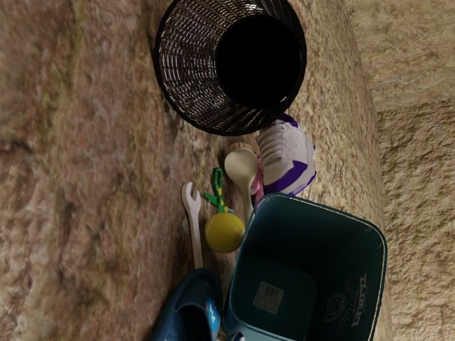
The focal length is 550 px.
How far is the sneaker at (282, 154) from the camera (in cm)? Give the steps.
Edge pixels: (286, 114), (286, 194)
Real span across the view ≈ 14.5 cm
Apparent span = 194 - 114 = 80 px
Distance = focal length × real span / apparent span = 550 × 14.5 / 80 = 99.7 cm
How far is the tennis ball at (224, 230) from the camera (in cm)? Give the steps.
Edge pixels: (224, 212), (224, 253)
Real span across the view ≈ 6.5 cm
Apparent span = 253 - 212 = 41 px
Distance = focal length × real span / apparent span = 550 × 6.5 / 41 = 87.2 cm
